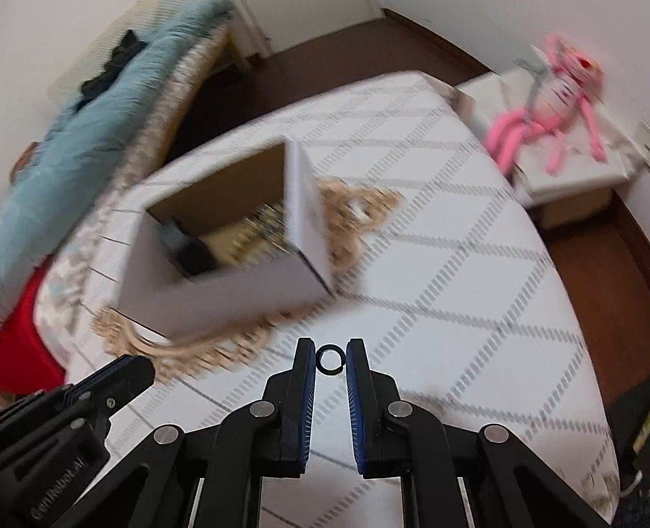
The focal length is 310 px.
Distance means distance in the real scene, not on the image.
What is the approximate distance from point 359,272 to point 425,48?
160.9cm

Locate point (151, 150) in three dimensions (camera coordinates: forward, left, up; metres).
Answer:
(0.661, 0.434, 0.283)

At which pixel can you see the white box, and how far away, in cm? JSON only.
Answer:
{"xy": [226, 293], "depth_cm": 21.3}

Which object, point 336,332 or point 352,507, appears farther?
point 336,332

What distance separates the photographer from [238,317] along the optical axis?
245 millimetres

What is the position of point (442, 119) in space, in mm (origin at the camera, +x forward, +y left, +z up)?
(295, -126, 156)

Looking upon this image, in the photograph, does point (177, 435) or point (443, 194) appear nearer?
point (177, 435)

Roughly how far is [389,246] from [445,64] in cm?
136.3

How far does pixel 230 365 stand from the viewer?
0.769ft

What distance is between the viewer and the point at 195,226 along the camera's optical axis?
1.015 feet

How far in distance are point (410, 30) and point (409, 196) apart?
1863 mm

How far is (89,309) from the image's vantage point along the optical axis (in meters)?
0.354

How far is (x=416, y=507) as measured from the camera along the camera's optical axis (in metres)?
0.043

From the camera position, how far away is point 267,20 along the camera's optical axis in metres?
1.645

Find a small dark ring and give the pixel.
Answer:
(329, 358)

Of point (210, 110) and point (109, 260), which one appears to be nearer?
point (109, 260)

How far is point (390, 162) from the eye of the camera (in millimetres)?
286

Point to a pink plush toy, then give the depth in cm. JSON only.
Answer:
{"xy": [555, 111], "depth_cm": 49.2}

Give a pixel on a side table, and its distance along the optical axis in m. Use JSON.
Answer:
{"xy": [581, 177], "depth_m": 0.447}

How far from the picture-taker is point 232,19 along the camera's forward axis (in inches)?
61.86

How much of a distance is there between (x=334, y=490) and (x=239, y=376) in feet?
0.369
